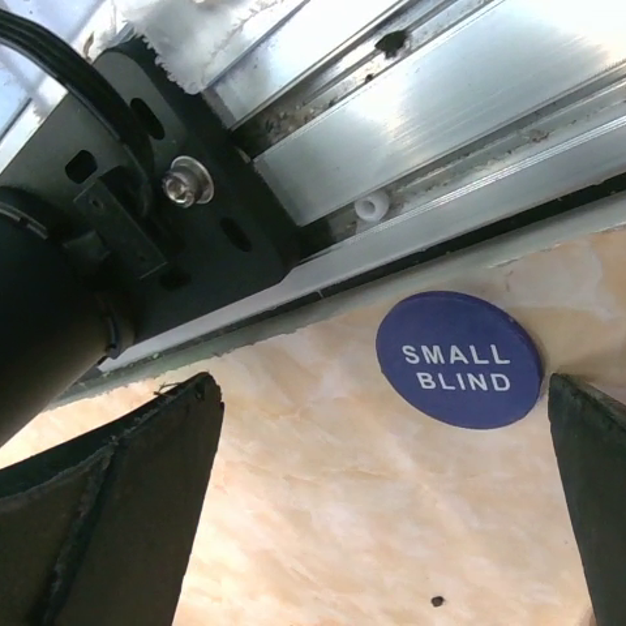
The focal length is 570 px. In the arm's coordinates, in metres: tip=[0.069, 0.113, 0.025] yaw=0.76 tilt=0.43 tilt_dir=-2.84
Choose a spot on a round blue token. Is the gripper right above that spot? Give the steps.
Round blue token: at (459, 359)
Spot straight below the gripper: (404, 346)
Error right in the image: about 0.016 m
Error up in the image: about 0.001 m
Image right, in the arm's axes = (cos(yaw), sin(yaw)) = (cos(0.76), sin(0.76)) = (0.725, 0.689)
Image up, in the arm's axes = (-sin(yaw), cos(yaw)) = (-0.689, 0.725)
Move = error right * image right + error up * image up = 0.016 * (0.725, 0.689) + 0.001 * (-0.689, 0.725) = (0.011, 0.012) m
Target = tip + move = (0.069, 0.113) + (0.011, 0.012) = (0.080, 0.125) m
Length of the move = sqrt(0.011^2 + 0.012^2) = 0.016 m
Lined up (within 0.02 m)? 0.016 < 0.02, so yes
